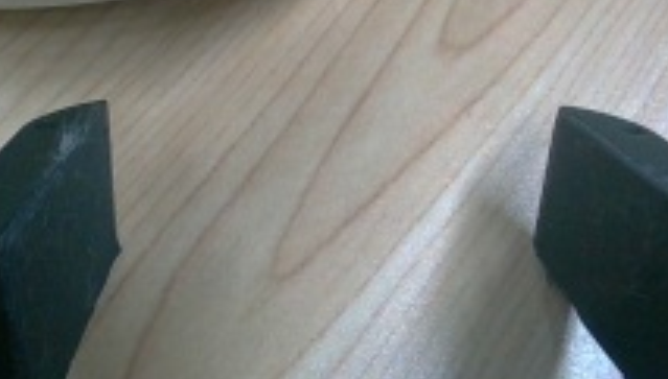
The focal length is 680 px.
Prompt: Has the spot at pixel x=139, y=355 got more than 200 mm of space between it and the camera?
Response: No

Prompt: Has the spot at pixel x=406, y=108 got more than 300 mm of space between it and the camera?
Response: No

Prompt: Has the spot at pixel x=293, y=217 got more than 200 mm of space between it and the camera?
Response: No

